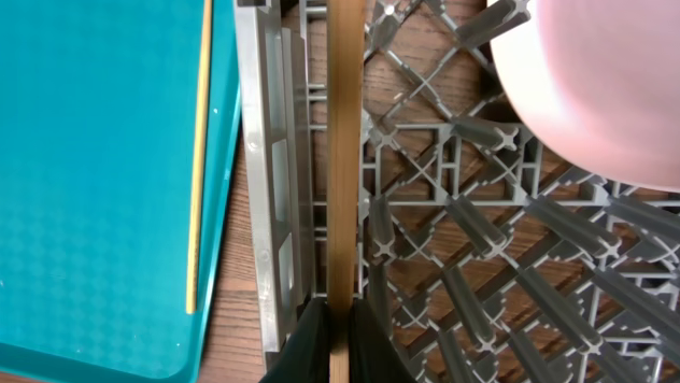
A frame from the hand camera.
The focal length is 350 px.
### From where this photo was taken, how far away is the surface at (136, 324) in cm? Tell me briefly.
Estimated at 29.7 centimeters.

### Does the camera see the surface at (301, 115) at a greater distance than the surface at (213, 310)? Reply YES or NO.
NO

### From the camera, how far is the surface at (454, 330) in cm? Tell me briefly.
Somewhere near 26.4 centimeters.

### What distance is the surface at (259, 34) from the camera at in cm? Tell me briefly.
14.3 centimeters from the camera.

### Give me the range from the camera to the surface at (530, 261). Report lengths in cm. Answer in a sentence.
It's 24.8 centimeters away.

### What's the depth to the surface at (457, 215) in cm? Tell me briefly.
Somewhere near 21.7 centimeters.

